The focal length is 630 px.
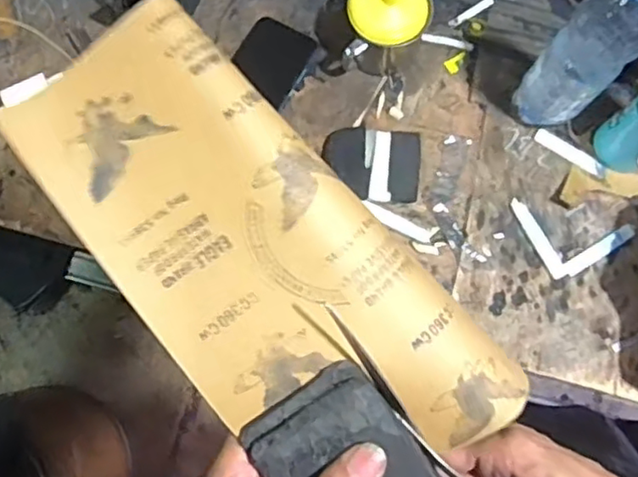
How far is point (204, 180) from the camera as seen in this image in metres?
0.313

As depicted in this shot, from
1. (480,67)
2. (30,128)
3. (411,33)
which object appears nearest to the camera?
(30,128)

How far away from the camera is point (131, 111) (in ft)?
1.015

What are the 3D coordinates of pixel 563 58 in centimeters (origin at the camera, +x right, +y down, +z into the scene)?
(23.1, -17.0, 61.5)

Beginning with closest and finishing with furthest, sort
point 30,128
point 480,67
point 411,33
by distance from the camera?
point 30,128
point 411,33
point 480,67

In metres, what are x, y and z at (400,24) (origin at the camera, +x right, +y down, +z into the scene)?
(0.083, -0.219, 0.656)

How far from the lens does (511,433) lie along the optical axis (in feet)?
1.179

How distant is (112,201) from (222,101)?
0.074 metres

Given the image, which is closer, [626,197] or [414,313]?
[414,313]

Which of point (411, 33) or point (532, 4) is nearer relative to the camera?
point (411, 33)

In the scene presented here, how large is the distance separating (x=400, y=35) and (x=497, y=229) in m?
0.230

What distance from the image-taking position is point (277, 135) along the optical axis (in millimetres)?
314

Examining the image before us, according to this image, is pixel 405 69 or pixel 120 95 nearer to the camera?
pixel 120 95

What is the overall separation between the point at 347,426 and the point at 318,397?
20mm

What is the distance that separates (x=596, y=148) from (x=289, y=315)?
1.754 feet

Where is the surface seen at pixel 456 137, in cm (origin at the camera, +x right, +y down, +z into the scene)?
(15.2, -11.2, 71.5)

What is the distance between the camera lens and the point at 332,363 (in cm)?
31.8

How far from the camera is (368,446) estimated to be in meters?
0.303

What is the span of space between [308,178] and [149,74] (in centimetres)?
9.2

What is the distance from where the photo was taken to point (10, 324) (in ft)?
4.888

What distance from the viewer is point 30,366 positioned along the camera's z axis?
1.476 metres

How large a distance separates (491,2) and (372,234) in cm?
52.8

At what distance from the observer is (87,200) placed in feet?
1.012
